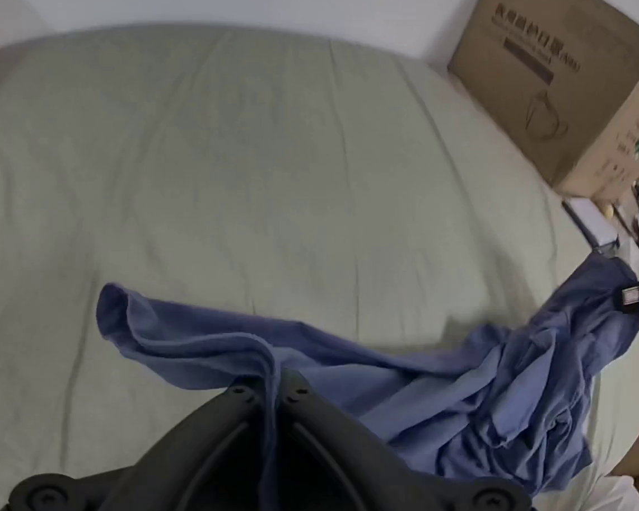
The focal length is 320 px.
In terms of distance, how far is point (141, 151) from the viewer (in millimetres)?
354

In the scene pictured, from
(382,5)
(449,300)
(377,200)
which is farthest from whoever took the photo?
(382,5)

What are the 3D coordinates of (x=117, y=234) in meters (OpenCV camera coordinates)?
(-0.209, -0.020, 0.285)

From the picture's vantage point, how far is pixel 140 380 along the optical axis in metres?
0.224

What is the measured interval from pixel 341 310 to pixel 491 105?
88.6 centimetres

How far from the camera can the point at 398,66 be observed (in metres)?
0.787

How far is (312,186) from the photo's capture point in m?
0.400

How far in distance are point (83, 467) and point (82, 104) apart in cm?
50.9

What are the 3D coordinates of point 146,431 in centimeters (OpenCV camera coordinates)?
(-13.3, 14.6, 20.5)

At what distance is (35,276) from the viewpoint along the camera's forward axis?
229mm

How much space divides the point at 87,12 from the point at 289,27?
0.577 m

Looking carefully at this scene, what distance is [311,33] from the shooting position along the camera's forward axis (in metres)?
0.775

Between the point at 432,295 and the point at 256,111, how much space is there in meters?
0.376

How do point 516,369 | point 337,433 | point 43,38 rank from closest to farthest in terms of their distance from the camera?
point 337,433, point 516,369, point 43,38

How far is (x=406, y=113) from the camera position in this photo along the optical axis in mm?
607

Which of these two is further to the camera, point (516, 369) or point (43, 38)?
point (43, 38)

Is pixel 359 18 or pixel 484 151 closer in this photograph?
pixel 484 151

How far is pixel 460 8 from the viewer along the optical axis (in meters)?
0.778

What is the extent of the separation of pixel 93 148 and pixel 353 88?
50.7 centimetres

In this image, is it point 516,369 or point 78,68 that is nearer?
point 516,369

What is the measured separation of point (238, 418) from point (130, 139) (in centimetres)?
41.8

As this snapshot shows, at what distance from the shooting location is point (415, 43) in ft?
2.872

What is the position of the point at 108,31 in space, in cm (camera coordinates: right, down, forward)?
(-51.5, -57.1, 54.3)
